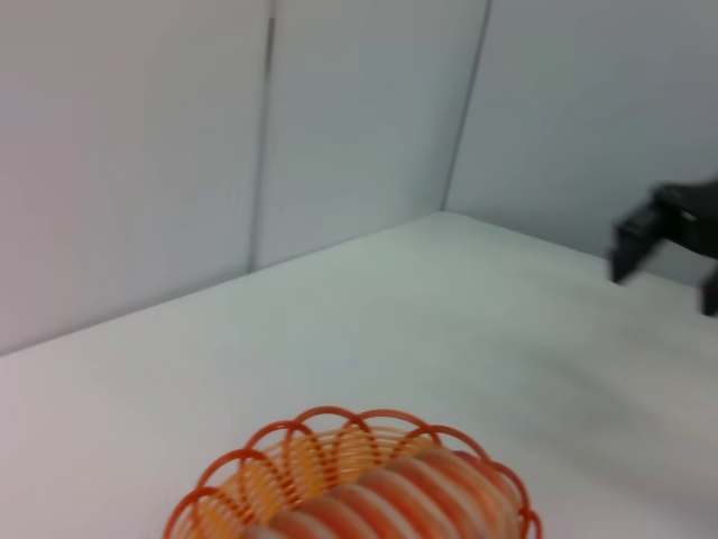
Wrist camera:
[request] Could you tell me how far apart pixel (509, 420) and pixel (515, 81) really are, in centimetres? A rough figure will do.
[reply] 55
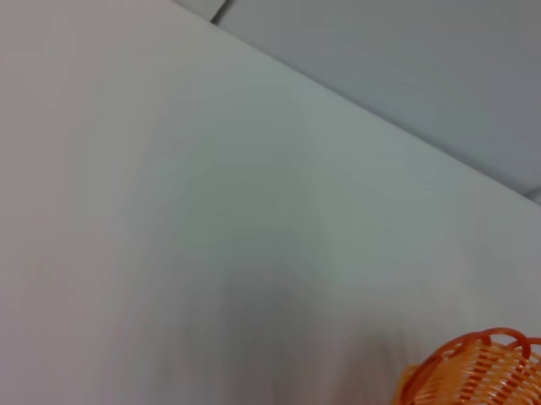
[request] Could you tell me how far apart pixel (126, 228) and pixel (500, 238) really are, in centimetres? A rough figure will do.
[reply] 35
